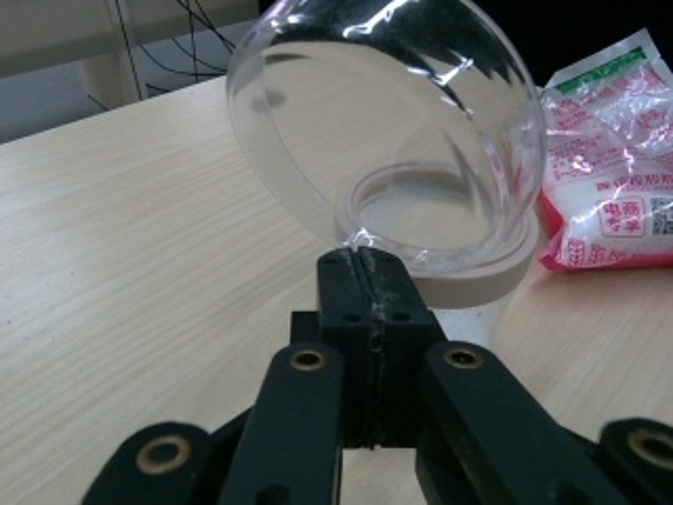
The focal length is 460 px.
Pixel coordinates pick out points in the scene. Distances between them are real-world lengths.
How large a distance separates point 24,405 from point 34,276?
0.091m

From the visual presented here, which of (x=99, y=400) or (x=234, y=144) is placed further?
(x=234, y=144)

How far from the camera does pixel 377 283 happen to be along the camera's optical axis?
0.109 metres

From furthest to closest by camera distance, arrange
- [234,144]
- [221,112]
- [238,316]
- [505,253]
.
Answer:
[221,112] > [234,144] > [238,316] > [505,253]

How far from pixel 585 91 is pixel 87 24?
1.555m

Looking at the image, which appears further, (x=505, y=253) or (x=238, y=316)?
(x=238, y=316)

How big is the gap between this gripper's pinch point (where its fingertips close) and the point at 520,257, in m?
0.079

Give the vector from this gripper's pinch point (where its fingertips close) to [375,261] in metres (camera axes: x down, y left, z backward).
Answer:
(-0.005, -0.006, -0.016)

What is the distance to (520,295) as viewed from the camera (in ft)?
0.910

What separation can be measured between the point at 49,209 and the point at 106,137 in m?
0.108

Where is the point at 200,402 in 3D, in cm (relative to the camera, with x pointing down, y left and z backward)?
(7.3, 6.6, -21.8)

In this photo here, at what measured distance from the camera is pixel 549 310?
269 mm

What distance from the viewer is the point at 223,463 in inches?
2.52

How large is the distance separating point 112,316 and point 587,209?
0.938ft

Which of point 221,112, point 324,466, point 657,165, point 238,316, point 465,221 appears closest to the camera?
point 324,466

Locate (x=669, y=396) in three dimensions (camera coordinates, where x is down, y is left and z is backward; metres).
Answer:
(0.071, -0.165, -0.230)

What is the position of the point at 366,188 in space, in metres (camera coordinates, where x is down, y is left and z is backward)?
(-0.028, -0.013, -0.197)

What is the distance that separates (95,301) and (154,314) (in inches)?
1.48

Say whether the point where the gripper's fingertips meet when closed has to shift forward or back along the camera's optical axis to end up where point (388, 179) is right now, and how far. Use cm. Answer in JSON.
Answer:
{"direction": "forward", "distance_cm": 8.7}

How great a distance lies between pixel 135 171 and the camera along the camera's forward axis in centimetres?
36.1

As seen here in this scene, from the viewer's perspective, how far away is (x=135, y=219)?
316 mm

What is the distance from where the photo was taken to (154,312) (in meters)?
0.256

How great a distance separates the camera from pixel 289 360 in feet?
0.249

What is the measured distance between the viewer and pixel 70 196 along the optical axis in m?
0.333

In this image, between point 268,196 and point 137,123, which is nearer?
point 268,196

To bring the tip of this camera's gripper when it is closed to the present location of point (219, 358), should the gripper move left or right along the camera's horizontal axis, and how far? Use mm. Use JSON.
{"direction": "left", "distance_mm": 66}

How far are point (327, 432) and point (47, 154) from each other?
41.3 cm
